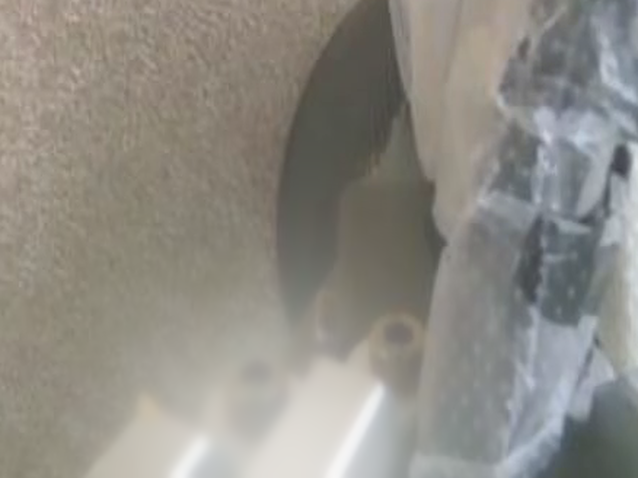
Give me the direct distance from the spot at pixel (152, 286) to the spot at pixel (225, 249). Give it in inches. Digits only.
1.3
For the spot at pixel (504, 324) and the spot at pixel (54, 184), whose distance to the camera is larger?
spot at pixel (54, 184)
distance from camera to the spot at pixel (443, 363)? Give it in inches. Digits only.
3.6
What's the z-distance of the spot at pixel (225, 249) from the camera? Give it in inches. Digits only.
12.9
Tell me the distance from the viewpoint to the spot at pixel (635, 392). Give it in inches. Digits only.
3.6
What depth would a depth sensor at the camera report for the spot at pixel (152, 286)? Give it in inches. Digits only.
12.5
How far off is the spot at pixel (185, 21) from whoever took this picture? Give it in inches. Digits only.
12.9
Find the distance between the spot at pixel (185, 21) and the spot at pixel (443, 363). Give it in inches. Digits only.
10.3
